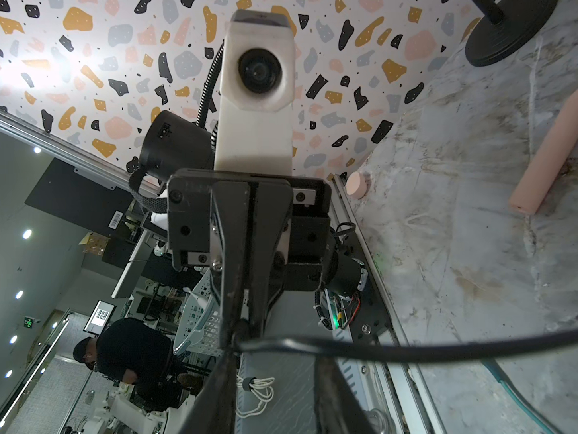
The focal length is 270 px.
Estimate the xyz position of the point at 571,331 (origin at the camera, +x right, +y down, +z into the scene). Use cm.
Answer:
(23.1, 8.7, 23.6)

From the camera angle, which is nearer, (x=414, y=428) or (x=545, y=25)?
(x=414, y=428)

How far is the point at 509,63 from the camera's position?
0.398 meters

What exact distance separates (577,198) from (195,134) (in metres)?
0.363

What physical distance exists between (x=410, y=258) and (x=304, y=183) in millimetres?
300

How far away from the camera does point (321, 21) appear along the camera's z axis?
1.761 feet

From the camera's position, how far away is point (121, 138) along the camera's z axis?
0.635m

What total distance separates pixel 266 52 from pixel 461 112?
434mm

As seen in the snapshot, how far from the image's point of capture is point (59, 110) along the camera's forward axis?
1.933 feet

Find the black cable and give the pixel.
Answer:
(438,354)

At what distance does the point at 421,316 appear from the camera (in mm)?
358

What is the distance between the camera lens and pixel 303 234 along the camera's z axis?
0.175 m

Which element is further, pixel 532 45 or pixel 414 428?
pixel 532 45

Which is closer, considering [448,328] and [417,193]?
[448,328]

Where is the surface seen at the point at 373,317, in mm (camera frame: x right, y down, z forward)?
(125, 139, 414)

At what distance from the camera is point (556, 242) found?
27.2 centimetres

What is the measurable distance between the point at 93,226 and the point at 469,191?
91.5 centimetres

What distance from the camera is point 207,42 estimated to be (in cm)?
54.5
